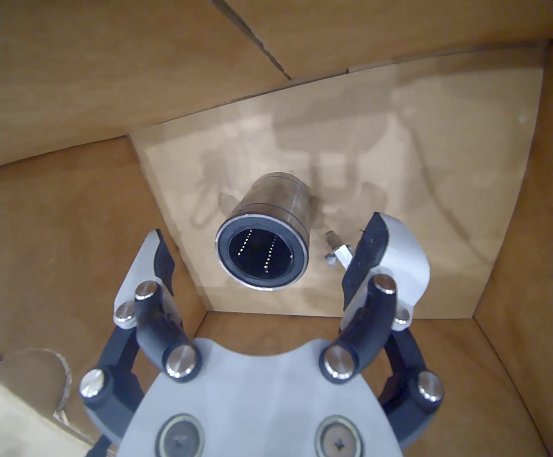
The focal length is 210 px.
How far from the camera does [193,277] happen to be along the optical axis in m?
0.237

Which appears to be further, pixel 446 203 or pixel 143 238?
pixel 143 238

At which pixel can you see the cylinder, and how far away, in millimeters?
[277,203], 108 millimeters

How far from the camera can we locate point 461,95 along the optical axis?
0.357 ft

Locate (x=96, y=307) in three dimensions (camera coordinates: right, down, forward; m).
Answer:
(-0.122, 0.064, 0.141)

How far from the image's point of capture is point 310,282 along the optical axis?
20.0 centimetres

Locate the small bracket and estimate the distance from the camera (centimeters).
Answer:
(339,255), 14.9 centimeters

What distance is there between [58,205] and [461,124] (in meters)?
0.256

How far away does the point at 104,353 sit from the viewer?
70mm

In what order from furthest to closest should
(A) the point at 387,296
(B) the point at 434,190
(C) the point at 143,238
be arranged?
(C) the point at 143,238, (B) the point at 434,190, (A) the point at 387,296

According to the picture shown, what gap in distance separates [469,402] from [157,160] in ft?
1.014

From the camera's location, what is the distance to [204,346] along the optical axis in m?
0.062

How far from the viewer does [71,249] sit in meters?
0.129

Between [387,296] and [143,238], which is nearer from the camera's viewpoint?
[387,296]

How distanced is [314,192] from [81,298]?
0.178 meters

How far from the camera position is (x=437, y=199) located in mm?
140

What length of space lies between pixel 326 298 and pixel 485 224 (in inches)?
5.68

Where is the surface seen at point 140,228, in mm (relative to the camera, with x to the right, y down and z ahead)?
(-113, 9, 181)

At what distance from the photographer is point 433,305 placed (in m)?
0.182
